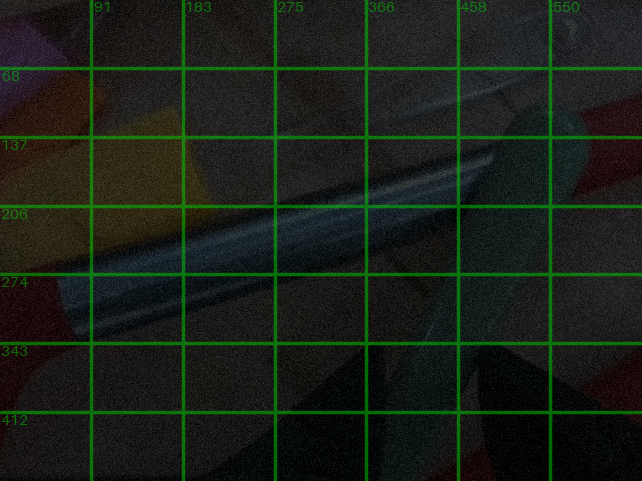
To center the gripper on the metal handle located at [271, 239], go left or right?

left

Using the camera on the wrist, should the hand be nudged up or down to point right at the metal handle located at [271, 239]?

up

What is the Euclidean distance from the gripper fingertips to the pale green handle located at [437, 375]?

2mm

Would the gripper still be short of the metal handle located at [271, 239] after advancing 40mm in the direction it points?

no

